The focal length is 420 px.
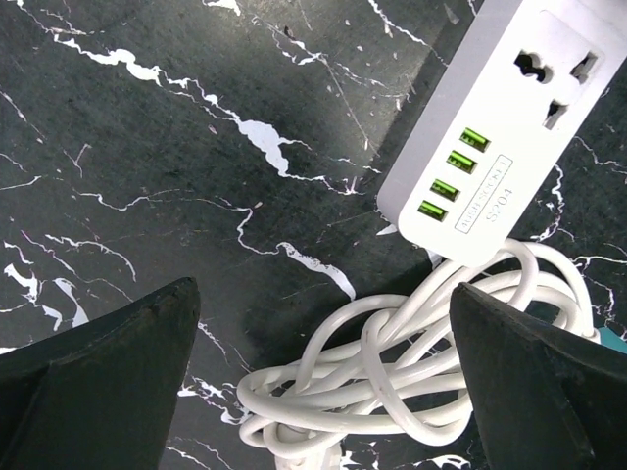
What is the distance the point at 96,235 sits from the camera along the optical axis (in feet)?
0.607

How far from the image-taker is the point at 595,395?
0.067 metres

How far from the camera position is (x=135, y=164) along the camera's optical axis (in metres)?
0.176

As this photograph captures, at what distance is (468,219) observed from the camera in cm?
16.9

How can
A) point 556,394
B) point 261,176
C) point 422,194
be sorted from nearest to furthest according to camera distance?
1. point 556,394
2. point 422,194
3. point 261,176

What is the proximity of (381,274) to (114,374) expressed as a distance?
0.461ft

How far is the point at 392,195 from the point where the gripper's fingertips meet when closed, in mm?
54

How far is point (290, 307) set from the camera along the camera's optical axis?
0.691ft

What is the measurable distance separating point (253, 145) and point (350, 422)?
0.391ft

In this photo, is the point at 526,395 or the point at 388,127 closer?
the point at 526,395

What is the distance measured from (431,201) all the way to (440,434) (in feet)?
0.308

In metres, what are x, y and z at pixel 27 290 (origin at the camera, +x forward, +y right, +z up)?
(0.191, -0.126, -0.025)

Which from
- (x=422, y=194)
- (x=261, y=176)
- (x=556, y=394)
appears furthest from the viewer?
(x=261, y=176)

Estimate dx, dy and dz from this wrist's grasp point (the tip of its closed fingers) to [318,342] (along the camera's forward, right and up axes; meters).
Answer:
(0.055, -0.001, -0.033)

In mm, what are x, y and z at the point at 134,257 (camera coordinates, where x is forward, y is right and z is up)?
(191, -79, -10)

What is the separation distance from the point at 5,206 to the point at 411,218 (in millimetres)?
165

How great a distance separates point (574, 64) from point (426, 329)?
0.128 m

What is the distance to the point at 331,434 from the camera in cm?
19.0

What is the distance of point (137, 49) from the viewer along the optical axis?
0.160m

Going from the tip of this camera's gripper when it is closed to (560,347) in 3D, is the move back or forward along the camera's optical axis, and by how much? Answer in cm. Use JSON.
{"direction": "back", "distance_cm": 6.5}

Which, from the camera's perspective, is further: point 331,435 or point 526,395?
point 331,435

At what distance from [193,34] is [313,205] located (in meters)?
0.083

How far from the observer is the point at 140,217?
18.5 cm

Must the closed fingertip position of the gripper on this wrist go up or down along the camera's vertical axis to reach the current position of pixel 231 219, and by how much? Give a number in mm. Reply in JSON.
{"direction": "up", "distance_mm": 26}

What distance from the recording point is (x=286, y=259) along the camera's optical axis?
0.657 feet

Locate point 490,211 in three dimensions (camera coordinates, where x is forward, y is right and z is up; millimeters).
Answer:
(169, 72, 9)

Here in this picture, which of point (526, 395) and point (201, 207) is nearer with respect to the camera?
point (526, 395)
